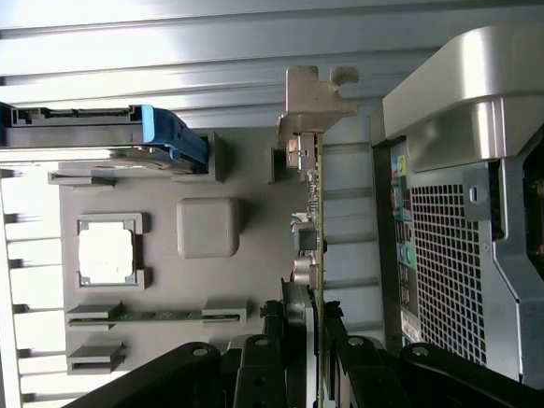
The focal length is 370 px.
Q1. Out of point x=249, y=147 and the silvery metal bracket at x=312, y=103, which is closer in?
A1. the silvery metal bracket at x=312, y=103

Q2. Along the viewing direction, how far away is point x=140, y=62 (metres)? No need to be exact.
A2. 0.32 m

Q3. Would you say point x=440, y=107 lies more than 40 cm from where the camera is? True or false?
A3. false

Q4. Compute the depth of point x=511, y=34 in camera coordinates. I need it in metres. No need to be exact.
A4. 0.15 m

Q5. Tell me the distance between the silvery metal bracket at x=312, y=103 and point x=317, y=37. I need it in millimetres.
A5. 228 mm

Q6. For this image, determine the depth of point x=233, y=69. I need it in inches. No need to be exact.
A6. 13 in

